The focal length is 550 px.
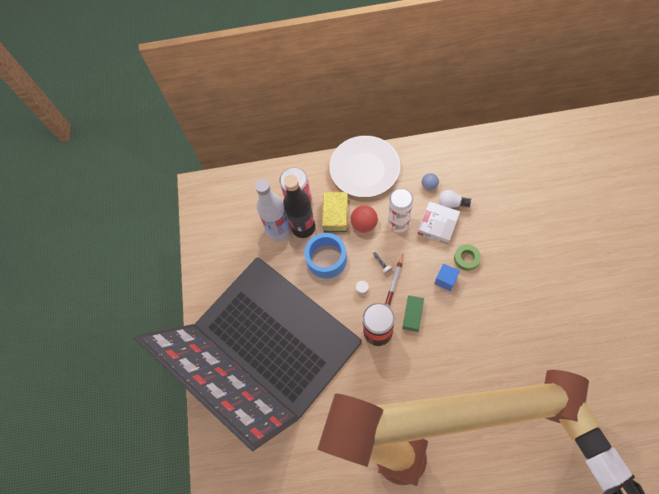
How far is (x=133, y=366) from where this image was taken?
1.902 metres

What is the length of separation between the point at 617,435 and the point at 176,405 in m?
1.320

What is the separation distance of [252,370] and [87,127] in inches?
62.26

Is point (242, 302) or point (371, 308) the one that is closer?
point (371, 308)

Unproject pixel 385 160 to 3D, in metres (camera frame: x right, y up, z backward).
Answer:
(0.144, 0.220, -1.408)

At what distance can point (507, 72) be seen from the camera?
1.599 meters

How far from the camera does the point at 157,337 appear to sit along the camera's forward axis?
112.8 cm

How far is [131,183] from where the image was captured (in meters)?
2.189

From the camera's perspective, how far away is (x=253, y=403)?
111.9 centimetres

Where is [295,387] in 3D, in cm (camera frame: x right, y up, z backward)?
(-7.5, -30.6, -120.0)

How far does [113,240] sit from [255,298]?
41.33 inches

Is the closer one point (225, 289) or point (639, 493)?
point (639, 493)

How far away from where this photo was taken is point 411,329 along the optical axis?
123.3 centimetres

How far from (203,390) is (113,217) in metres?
1.294

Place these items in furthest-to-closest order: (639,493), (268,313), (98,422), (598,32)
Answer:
(98,422) → (598,32) → (268,313) → (639,493)

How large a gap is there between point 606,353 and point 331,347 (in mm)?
597

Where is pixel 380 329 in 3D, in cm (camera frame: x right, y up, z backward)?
(10.5, -16.9, -112.4)

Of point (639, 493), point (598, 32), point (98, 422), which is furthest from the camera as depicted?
point (98, 422)

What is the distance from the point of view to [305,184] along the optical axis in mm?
1270

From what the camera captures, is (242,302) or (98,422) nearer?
(242,302)

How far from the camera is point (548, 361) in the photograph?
1.196m

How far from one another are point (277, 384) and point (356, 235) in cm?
40.0

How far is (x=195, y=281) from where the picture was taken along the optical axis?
1325mm
